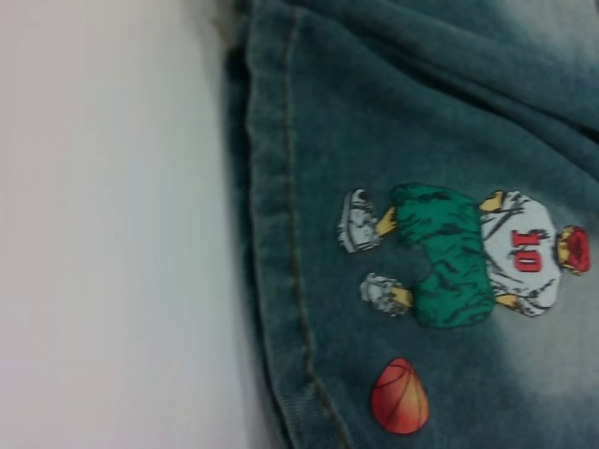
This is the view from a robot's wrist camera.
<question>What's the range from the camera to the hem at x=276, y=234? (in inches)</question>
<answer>Around 7.4 inches.</answer>
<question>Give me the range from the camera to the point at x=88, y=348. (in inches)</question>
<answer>Around 6.0 inches.</answer>
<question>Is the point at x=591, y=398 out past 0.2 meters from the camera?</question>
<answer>Yes.</answer>
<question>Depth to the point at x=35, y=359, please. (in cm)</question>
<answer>Around 14.6 centimeters.</answer>
